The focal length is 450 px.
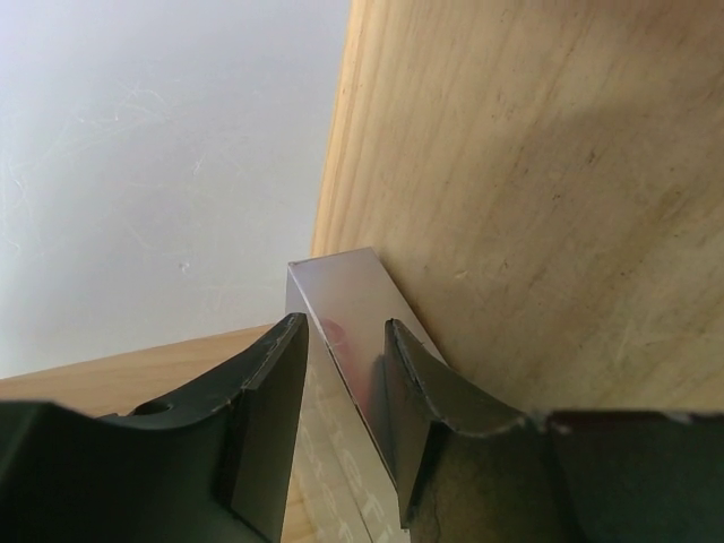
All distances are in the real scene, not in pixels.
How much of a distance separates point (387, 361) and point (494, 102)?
0.080 metres

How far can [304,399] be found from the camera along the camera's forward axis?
195 millimetres

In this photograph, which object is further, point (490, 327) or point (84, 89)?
point (84, 89)

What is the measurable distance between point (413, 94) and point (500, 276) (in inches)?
2.80

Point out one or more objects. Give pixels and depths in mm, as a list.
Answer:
- silver-grey rectangular toothpaste carton (339, 289): 179 mm

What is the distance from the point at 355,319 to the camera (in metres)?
0.170

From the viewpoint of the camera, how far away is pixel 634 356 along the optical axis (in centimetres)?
9.5

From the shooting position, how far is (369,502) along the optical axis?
0.502 ft

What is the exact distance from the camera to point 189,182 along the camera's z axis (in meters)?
0.365

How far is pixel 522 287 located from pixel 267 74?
34.8 centimetres

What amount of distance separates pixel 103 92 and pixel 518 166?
1.125 feet

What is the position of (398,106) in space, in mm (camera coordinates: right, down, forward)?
(14, -62, 163)

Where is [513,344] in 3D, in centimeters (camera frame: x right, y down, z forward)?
(4.4, 2.0, 12.8)

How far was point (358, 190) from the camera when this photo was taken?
0.205m

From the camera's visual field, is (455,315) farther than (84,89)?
No

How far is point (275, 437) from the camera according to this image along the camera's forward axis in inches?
3.99

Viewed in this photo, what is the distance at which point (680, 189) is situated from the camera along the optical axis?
8.2 cm
